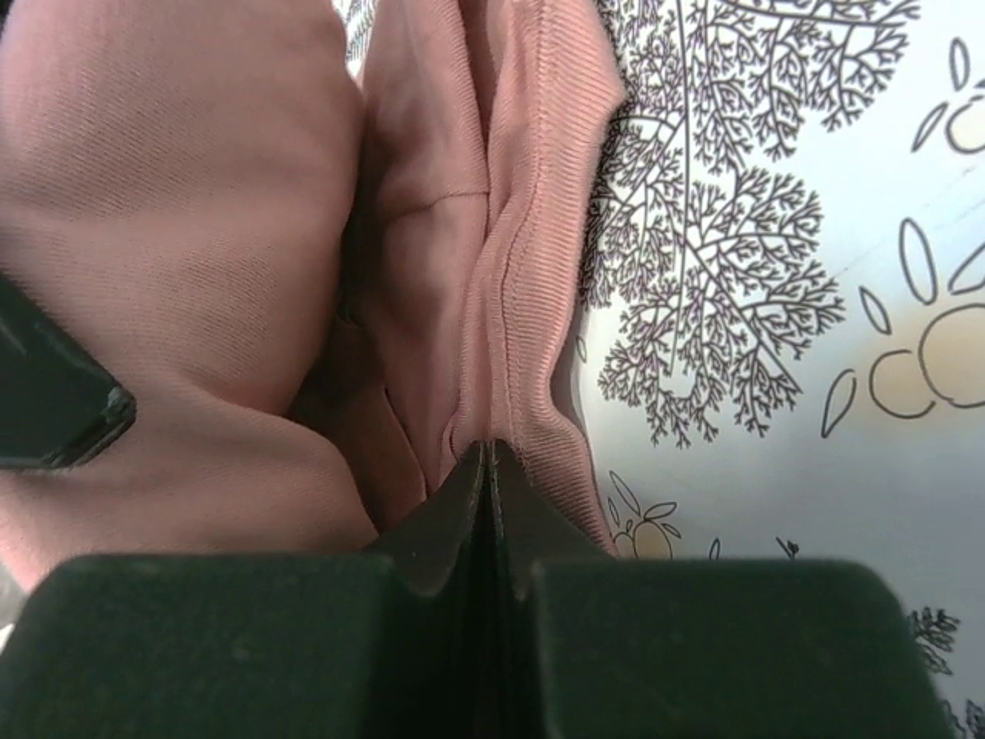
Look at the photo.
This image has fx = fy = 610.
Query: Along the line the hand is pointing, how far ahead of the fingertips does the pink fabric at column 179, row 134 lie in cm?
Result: about 0.9 cm
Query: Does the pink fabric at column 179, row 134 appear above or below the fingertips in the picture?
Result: above
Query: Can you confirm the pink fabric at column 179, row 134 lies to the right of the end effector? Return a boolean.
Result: false
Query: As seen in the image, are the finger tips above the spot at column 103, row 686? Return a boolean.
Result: true
